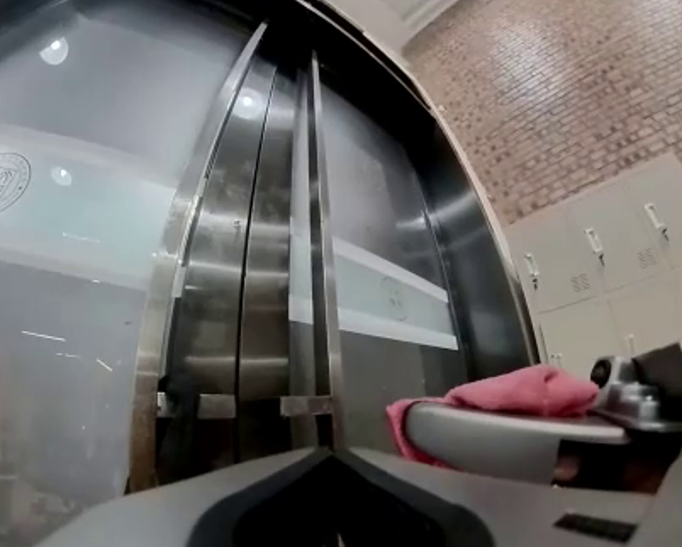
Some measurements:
Measured from the camera, the spot at (469, 136) sits behind the spot at (160, 291) by 64.2 inches.
The spot at (90, 194) has a depth from the camera of 11.2 inches.
In this image, the depth of the spot at (250, 437) is roughly 11.2 inches.
The range from the camera to the spot at (484, 118) is 70.7 inches.
Taking depth into account, the spot at (250, 437) and the spot at (389, 228) are 29.0 inches apart.
Measured point to point, the spot at (469, 136) and the spot at (484, 118) are 7.9 inches apart.
The camera depth at the spot at (396, 379) is 22.7 inches.
